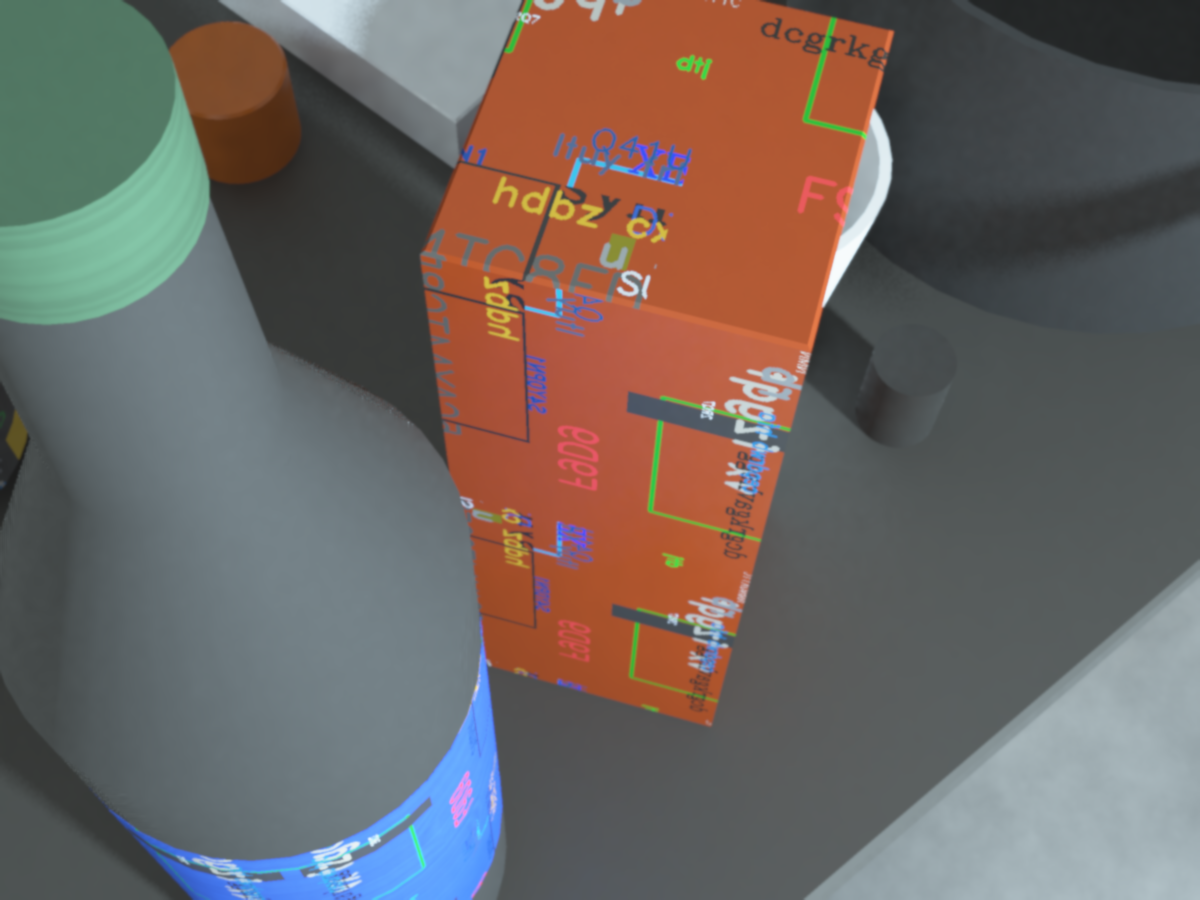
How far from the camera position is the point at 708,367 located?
27.8 centimetres

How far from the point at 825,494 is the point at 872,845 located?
0.102 meters

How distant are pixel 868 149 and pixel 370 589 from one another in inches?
10.05

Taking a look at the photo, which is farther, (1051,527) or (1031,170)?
(1051,527)

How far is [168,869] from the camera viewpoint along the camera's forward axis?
0.310 m

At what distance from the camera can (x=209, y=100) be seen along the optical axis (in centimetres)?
49.3

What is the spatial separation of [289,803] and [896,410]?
259 mm

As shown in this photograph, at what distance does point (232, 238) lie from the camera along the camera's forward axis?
0.511 m

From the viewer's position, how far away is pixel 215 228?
0.590 feet

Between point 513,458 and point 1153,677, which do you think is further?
point 1153,677

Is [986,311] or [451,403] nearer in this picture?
[451,403]

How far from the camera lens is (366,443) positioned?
0.777ft

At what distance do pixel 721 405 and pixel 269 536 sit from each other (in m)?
0.099

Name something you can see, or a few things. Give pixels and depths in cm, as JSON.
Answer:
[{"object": "cylinder", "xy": [238, 100], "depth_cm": 49.3}, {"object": "bottle", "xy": [217, 521], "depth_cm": 20.9}]

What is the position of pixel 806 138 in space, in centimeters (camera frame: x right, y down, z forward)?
(3.6, -5.4, 28.4)

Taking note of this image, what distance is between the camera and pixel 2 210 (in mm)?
152

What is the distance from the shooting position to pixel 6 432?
0.456 metres

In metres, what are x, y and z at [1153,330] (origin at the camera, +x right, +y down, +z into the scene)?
(0.170, -0.037, 0.501)
